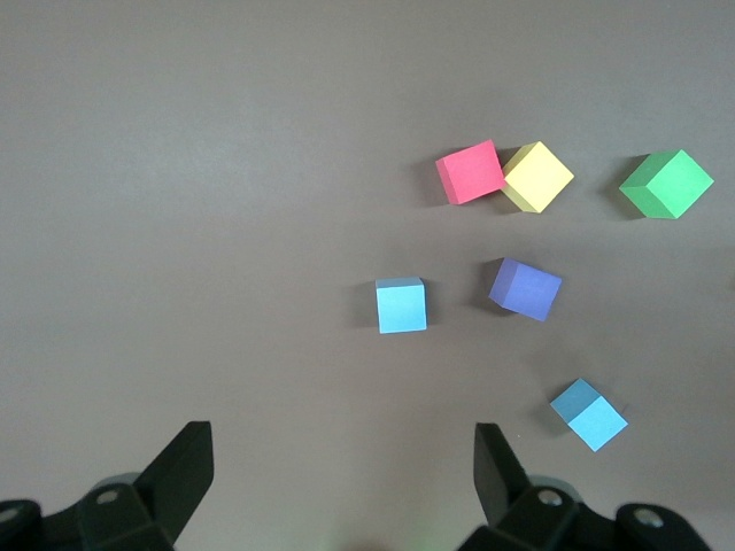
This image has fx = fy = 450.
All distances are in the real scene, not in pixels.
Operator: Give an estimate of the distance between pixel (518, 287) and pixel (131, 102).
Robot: Pixel (131, 102) lies at a distance from pixel (518, 287) of about 55.0 cm.
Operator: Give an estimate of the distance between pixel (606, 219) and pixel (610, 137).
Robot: Pixel (610, 137) lies at a distance from pixel (606, 219) of about 11.0 cm.
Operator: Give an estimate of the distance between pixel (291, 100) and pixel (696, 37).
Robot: Pixel (696, 37) lies at a distance from pixel (291, 100) of about 52.8 cm.
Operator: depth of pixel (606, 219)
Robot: Pixel (606, 219) has a depth from the camera of 61.0 cm.
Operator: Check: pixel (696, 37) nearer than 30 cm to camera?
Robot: No
